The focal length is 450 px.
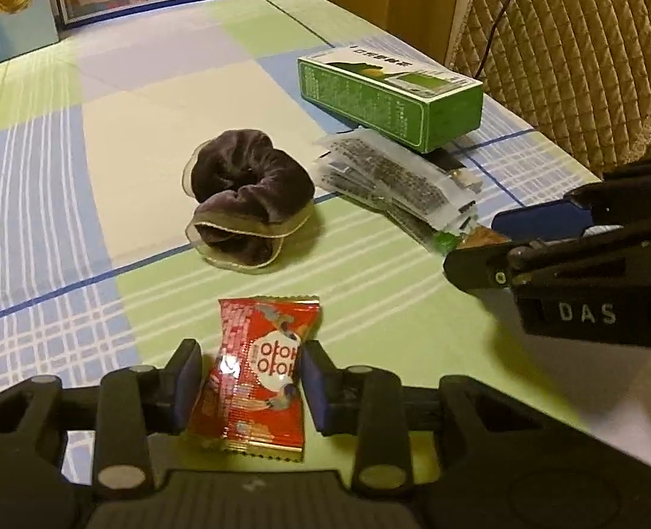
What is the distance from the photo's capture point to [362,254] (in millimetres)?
215

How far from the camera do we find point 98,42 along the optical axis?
356mm

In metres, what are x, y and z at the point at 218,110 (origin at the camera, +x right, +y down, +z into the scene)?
(-0.071, -0.105, 0.285)

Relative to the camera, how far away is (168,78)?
31.2cm

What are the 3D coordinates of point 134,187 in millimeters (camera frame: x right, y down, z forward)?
(-105, -43, 229)

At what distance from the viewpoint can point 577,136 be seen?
0.639 meters

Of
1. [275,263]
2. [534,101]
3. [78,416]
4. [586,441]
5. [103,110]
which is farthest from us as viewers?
[534,101]

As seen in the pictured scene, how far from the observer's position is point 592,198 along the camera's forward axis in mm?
173

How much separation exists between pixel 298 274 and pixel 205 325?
0.160ft

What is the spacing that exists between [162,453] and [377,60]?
0.256m

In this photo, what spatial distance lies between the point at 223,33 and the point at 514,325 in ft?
1.166

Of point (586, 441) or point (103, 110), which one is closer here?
point (586, 441)

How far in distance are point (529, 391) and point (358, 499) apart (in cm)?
14.2

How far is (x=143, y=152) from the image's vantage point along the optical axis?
249 mm

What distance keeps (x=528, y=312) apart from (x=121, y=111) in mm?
281

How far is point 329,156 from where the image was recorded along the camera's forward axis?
0.235 metres

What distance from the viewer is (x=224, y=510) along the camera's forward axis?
0.179ft

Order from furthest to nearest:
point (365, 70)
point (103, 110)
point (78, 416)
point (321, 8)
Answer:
point (321, 8)
point (103, 110)
point (365, 70)
point (78, 416)

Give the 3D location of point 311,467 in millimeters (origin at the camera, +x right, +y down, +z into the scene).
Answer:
(-3, 70, 144)

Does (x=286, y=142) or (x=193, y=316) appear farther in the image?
(x=286, y=142)

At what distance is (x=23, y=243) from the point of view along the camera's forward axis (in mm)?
194

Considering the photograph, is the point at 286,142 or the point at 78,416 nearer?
the point at 78,416

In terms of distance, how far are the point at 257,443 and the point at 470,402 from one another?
0.079 m
